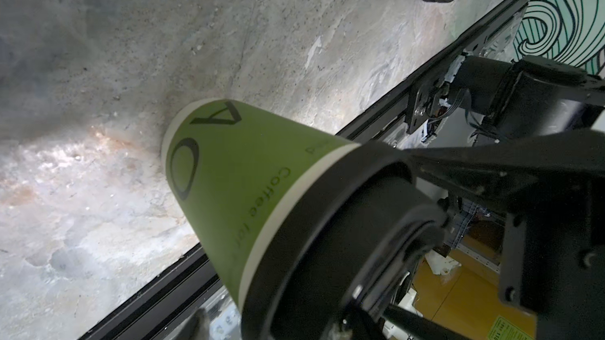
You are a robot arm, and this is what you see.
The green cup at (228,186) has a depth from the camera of 0.095 m.
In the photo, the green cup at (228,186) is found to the left of the gripper.
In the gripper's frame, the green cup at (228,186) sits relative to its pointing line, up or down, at 0.039 m up.
